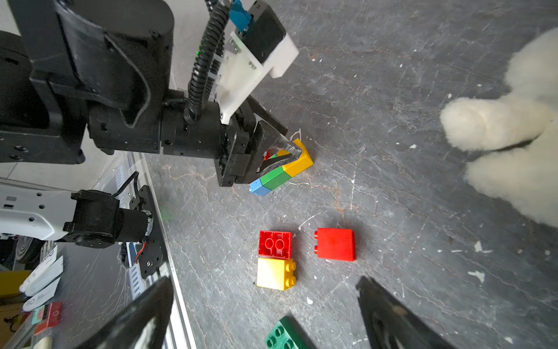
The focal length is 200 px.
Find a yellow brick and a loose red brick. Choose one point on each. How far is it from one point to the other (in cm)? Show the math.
Yellow brick: at (273, 273), depth ~ 24.4 cm
Loose red brick: at (335, 244), depth ~ 22.0 cm
Gap in the image plane ~ 8.0 cm
Depth gap = 24.4 - 22.0 = 2.4 cm
Straight-line distance = sqrt(gap in the image plane**2 + depth gap**2) = sqrt(8.0**2 + 2.4**2) = 8.4 cm
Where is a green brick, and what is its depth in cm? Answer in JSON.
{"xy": [282, 335], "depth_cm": 23.0}
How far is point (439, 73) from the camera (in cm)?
24.4
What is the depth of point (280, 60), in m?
0.160
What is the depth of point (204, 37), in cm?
12.1
